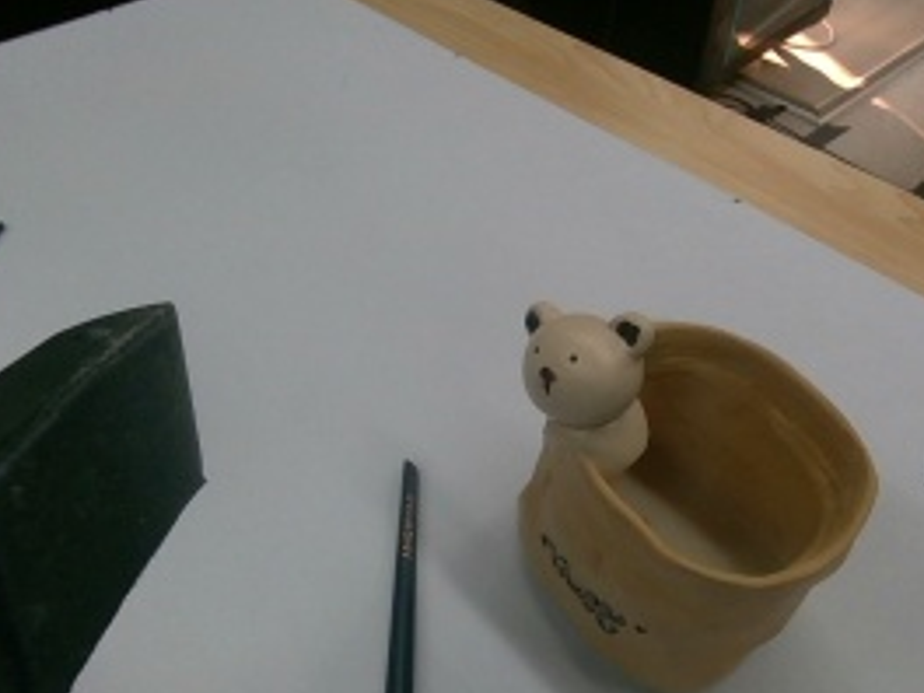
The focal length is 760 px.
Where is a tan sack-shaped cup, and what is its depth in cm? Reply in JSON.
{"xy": [677, 516], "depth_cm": 24.6}
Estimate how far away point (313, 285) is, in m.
0.323
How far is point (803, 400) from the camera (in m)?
0.193
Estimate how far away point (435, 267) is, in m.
0.332
